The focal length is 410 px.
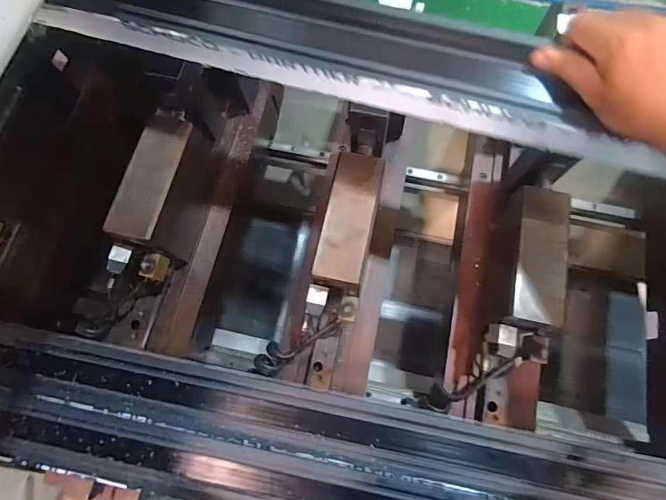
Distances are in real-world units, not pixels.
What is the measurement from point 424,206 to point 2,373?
827 mm

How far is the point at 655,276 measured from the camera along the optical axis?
71.3cm

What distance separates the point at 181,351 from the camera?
650 millimetres

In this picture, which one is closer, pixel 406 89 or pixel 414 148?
pixel 406 89

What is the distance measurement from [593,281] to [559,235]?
3.002ft

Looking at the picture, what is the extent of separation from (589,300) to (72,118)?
1.423 meters

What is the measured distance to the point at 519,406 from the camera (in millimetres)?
625

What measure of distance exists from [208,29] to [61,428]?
1.732ft

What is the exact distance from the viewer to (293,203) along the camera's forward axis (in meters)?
1.108

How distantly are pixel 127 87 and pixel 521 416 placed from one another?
3.061ft

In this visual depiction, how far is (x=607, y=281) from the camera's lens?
47.42 inches

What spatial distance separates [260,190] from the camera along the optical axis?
1.070 m

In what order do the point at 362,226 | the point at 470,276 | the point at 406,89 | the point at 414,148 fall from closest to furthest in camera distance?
the point at 406,89 → the point at 362,226 → the point at 470,276 → the point at 414,148

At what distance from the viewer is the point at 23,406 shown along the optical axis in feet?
1.885

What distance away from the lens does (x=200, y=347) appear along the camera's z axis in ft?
2.410

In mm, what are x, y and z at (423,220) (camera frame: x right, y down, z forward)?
(225, -77, 1002)

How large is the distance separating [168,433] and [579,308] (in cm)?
122.6

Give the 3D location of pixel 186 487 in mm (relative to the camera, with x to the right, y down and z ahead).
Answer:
(-180, 293, 543)

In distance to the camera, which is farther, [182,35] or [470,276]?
[470,276]

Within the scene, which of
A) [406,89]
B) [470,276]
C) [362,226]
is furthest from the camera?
[470,276]

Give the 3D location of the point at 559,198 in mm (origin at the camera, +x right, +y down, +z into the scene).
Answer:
(299, -69, 525)

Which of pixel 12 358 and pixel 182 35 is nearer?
pixel 182 35

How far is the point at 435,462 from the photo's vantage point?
52.5 cm
